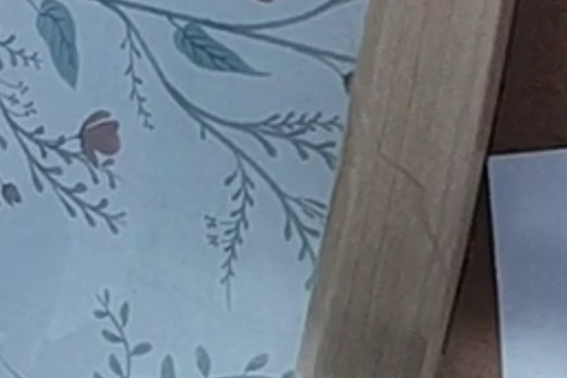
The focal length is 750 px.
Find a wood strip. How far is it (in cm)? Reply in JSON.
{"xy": [442, 1], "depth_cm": 11.5}
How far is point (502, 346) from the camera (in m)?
0.137
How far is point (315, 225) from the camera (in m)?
0.150
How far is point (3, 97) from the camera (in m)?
0.176
